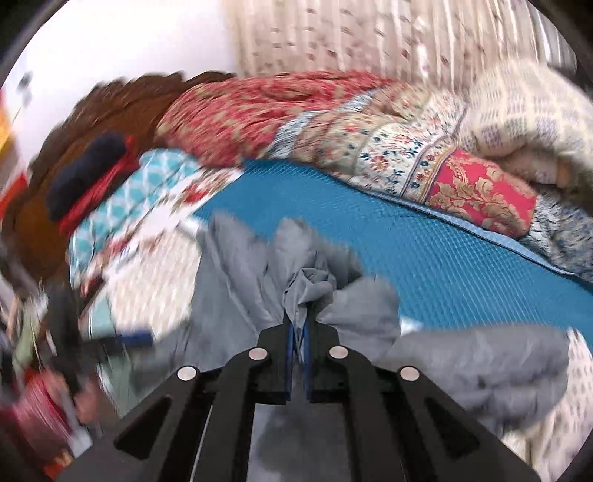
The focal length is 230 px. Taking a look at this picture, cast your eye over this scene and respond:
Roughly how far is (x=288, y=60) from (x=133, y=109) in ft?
2.85

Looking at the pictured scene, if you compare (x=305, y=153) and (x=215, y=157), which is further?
(x=215, y=157)

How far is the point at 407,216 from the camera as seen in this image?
1.432 ft

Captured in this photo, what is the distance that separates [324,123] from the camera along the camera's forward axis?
1.796 ft

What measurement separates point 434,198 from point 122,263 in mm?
812

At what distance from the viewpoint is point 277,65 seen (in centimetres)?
99.6

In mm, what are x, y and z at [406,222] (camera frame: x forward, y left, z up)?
(426, -222, 63)

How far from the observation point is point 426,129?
46.5cm

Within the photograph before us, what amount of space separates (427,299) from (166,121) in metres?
1.19

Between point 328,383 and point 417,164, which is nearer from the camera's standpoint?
point 328,383

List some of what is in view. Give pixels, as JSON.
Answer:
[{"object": "headboard", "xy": [74, 156]}]

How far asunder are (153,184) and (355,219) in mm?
777

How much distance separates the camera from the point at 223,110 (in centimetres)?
77.5

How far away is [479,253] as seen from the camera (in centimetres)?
33.4

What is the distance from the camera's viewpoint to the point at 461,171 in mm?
358

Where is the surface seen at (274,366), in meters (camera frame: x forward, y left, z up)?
(0.077, 0.009, -0.042)

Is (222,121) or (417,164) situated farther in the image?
(222,121)

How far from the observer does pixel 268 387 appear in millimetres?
71
